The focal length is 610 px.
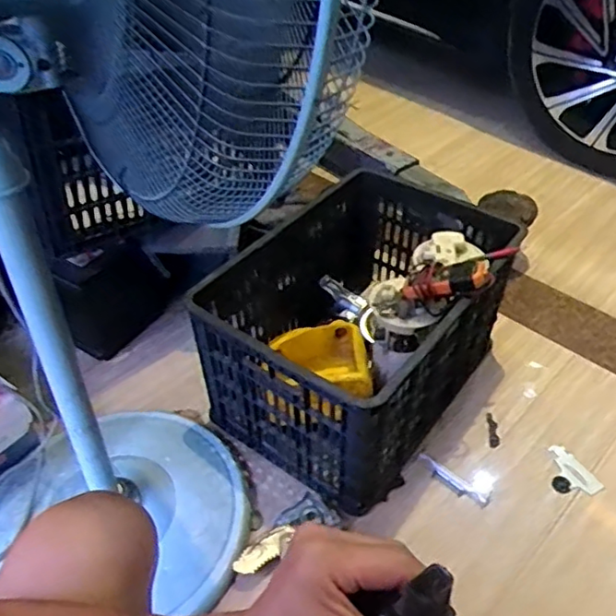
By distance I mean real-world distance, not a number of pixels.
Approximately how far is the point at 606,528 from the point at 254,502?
531mm

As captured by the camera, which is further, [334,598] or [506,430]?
[506,430]

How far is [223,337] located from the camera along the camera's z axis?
0.844 m

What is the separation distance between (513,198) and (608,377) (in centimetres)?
42.4

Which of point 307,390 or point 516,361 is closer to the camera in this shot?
point 307,390

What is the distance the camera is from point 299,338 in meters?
1.083

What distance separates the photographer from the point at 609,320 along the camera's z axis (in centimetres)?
125.1

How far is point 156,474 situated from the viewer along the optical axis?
0.925 m

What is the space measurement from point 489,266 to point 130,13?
2.410 feet

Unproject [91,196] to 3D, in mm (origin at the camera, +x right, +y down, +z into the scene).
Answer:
(-333, -171, 940)

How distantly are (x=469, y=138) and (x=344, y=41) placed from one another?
1.623 m

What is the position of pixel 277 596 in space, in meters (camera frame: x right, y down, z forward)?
(-0.015, 0.143, 0.302)

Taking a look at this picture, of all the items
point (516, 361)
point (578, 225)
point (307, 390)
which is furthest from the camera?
point (578, 225)

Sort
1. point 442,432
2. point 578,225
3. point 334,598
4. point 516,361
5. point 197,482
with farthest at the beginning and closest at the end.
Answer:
point 578,225
point 516,361
point 442,432
point 197,482
point 334,598

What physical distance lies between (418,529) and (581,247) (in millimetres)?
839

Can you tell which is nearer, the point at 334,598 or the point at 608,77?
the point at 334,598

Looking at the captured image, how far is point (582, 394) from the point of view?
1.105 metres

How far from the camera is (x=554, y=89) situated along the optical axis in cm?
163.3

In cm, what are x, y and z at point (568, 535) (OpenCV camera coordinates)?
(38.6, 33.6, 90.3)

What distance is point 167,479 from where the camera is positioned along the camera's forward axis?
91.8cm

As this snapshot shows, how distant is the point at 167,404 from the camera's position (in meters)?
1.109

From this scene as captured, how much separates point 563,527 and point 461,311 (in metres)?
0.370

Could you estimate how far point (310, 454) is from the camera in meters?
0.912
